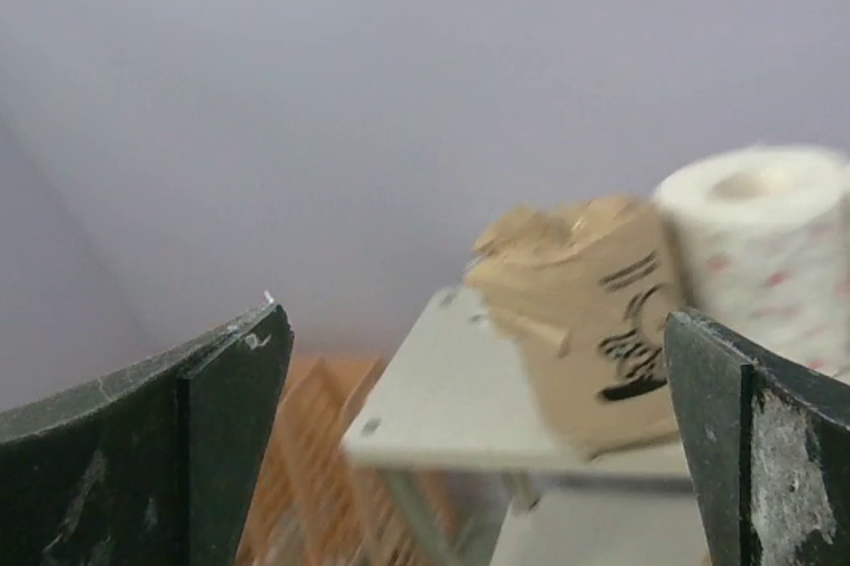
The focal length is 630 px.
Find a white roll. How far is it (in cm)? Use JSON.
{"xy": [756, 216], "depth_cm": 33.5}
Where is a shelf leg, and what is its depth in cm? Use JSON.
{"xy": [400, 483], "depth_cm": 46.8}
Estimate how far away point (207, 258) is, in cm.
72.0
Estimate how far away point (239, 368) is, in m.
0.122
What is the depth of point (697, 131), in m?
0.504
